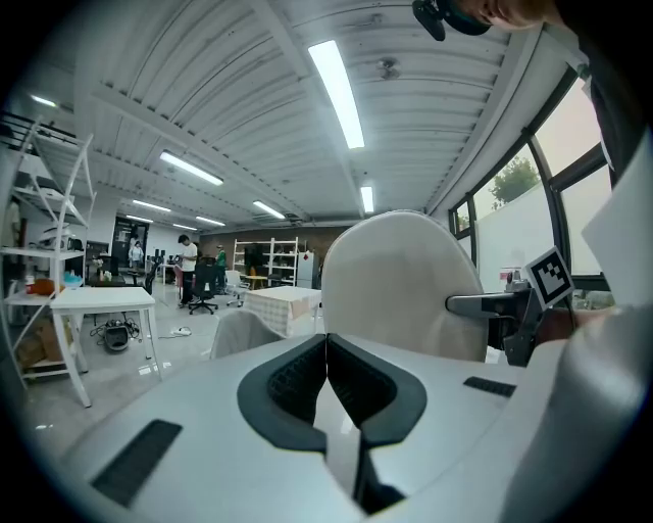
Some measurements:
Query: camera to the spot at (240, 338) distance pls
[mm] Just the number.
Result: 856
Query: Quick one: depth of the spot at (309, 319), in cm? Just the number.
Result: 319.9
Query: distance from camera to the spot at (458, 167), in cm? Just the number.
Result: 183.0
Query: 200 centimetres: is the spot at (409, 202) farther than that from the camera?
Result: yes
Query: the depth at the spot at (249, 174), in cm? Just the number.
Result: 274.4
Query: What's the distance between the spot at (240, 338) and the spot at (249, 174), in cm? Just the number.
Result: 309.2
